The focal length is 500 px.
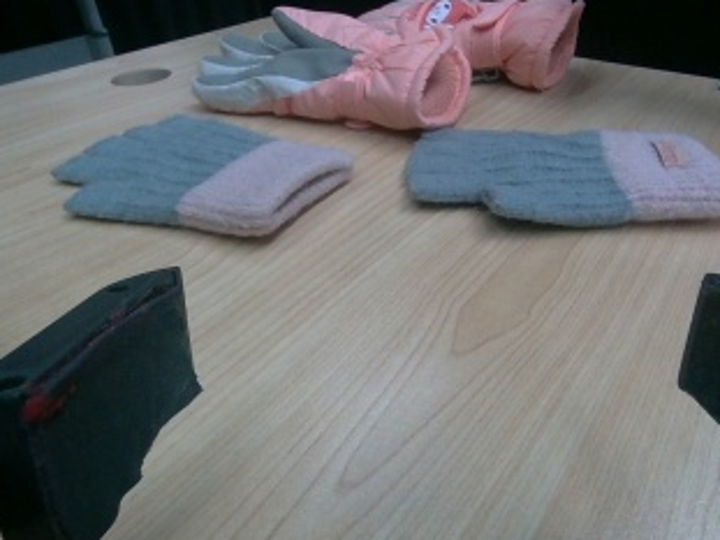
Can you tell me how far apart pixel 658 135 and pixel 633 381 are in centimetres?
16.4

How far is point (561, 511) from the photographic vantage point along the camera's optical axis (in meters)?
0.126

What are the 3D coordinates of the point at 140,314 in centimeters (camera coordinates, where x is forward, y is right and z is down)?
(7.7, -3.3, 0.7)

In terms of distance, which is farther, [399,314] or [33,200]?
[33,200]

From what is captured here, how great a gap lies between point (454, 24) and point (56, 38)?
1.543 meters

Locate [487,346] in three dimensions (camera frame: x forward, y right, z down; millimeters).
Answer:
(173, 45, 27)

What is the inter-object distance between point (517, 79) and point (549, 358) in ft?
0.888

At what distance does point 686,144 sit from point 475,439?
20.2 cm

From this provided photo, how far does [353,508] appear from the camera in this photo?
13.1 centimetres

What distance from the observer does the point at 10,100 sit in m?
0.414

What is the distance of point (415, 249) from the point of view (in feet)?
0.725

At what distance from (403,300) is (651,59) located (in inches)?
15.95

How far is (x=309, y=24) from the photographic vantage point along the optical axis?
0.364 meters

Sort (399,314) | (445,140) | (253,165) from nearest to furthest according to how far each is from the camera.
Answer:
(399,314)
(253,165)
(445,140)

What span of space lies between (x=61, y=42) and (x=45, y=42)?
0.132 feet

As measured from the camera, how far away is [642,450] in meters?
0.137

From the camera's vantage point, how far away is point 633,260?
0.676 feet

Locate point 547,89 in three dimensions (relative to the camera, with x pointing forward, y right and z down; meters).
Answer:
(0.377, 0.144, -0.139)

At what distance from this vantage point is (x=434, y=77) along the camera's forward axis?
0.307 metres

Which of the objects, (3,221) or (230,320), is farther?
(3,221)

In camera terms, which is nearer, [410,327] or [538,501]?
[538,501]

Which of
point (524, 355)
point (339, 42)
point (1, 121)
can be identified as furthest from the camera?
point (1, 121)

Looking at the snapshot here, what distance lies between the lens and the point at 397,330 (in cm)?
18.2
